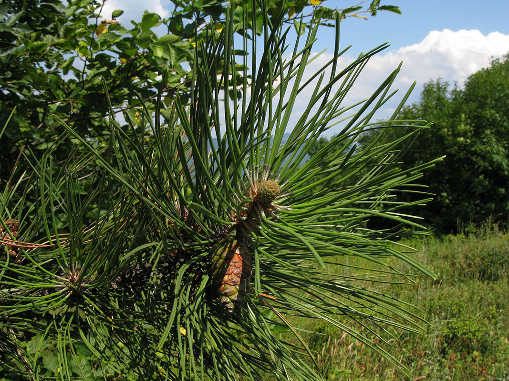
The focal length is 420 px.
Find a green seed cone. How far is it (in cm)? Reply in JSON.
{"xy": [231, 272], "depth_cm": 32.7}
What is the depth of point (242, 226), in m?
0.34
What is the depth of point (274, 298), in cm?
39.0
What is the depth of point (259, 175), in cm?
35.5
